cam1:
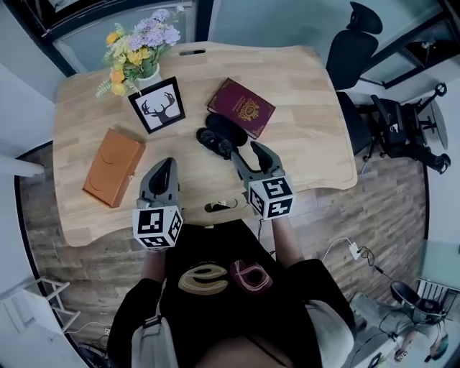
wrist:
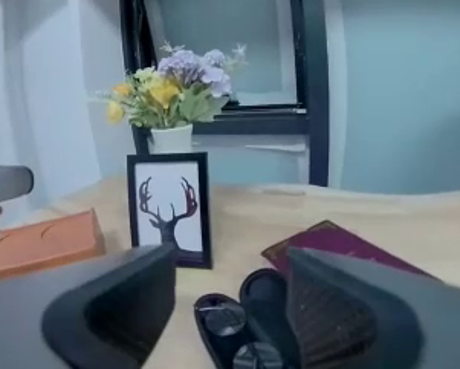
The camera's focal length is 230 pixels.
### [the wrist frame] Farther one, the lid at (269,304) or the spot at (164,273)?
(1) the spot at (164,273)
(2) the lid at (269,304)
(2)

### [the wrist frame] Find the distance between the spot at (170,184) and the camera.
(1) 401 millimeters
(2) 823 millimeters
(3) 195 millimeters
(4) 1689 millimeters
(1)

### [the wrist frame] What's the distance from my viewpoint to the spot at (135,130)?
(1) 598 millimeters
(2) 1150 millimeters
(2)

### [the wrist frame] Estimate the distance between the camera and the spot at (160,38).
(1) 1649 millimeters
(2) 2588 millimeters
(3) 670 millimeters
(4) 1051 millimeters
(4)

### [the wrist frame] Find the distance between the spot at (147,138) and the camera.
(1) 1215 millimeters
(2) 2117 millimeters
(1)

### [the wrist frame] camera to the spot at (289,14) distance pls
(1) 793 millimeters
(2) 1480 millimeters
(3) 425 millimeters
(1)

